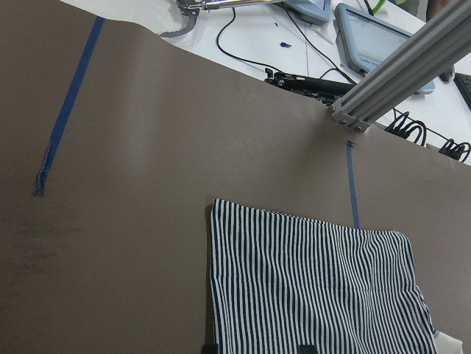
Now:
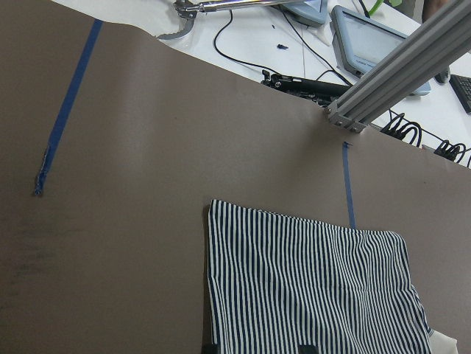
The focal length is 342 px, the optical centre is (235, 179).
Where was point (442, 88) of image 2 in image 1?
[447, 86]
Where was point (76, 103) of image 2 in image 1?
[78, 101]
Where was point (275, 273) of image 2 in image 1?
[278, 274]
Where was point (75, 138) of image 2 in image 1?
[76, 136]
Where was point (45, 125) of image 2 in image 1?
[47, 123]
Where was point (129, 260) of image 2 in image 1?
[130, 260]
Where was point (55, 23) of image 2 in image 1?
[57, 21]
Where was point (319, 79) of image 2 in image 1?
[322, 77]
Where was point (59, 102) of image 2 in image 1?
[60, 100]
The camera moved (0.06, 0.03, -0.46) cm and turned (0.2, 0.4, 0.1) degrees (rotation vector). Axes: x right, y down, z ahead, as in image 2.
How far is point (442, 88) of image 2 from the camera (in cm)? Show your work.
Same point in image 1: (447, 86)
Lens distortion: small
Corrected for the turn = (447, 86) rotated by (-0.2, -0.4, -0.1) degrees = (443, 87)
Parallax in x = 443 - 442 = 1 px, too small to triangulate
Estimated depth ≈ 103.2 cm
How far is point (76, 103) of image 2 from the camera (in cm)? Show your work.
Same point in image 1: (78, 101)
Lens distortion: small
Corrected for the turn = (78, 101) rotated by (-0.2, -0.4, -0.1) degrees = (75, 102)
Parallax in x = 75 - 76 = -1 px, too small to triangulate
Estimated depth ≈ 38.5 cm
